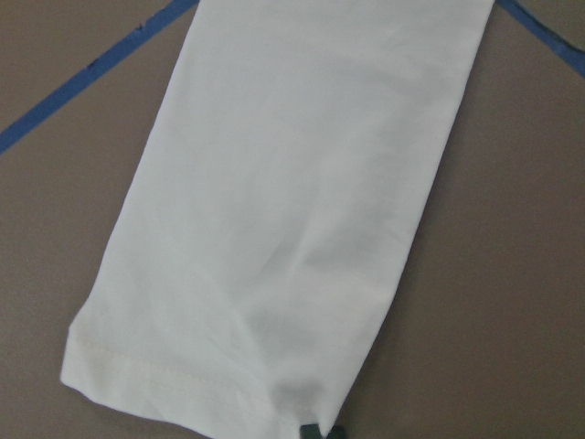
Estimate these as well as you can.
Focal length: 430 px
Q: Camera distance of the surface at [294, 262]? Measure in inches.
A: 6.6 inches.
Q: From the viewpoint of this shot, is the surface at [371, 253] under 10 inches away?
A: Yes.
Q: Compute the norm of the vector from the surface at [371, 253] to the surface at [471, 252]. Measure in inches.
A: 1.5 inches.
Q: In this picture, how far from the camera is the surface at [58, 289]? Measure in inches.
A: 7.1 inches.
